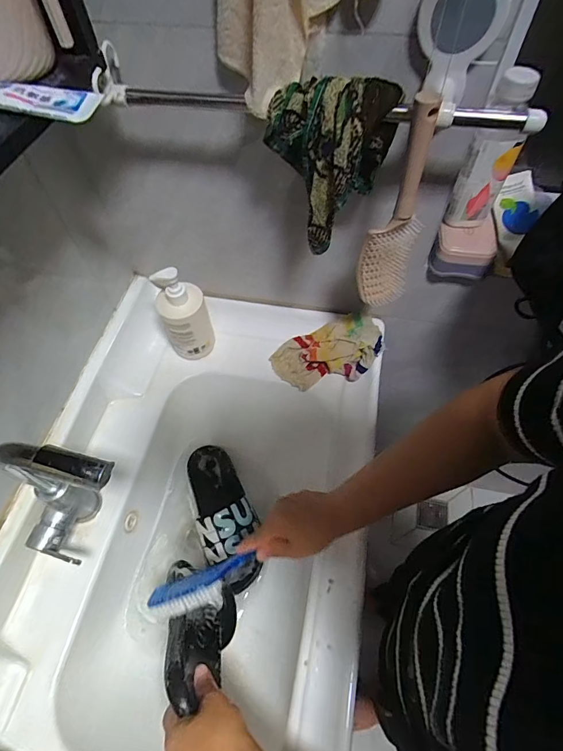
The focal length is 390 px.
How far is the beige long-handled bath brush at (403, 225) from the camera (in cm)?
45.3
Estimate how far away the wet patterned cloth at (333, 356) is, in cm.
67.7
